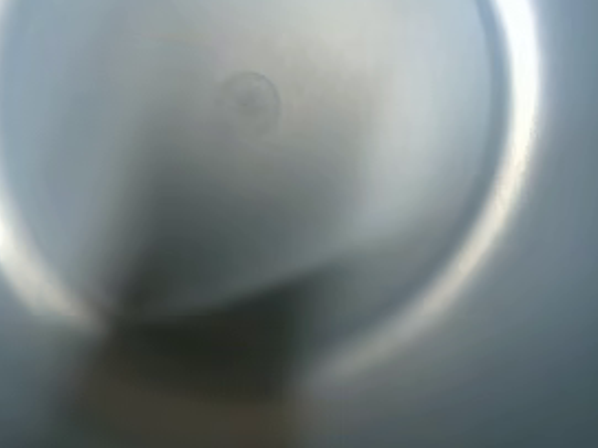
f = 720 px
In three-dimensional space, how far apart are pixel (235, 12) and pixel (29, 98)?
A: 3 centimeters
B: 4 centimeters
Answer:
B
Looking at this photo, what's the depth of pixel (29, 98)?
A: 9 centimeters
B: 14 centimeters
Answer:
B
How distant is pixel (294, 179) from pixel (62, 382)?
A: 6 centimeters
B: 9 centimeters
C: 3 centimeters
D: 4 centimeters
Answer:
A
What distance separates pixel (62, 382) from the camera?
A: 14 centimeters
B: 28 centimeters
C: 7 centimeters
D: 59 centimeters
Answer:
A
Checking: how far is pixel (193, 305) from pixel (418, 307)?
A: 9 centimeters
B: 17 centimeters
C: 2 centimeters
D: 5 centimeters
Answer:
D
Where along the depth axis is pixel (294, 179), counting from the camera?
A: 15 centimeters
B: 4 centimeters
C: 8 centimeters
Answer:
A
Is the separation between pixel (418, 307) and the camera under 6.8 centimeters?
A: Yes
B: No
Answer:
B
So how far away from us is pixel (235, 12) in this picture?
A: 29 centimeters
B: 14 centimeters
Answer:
B
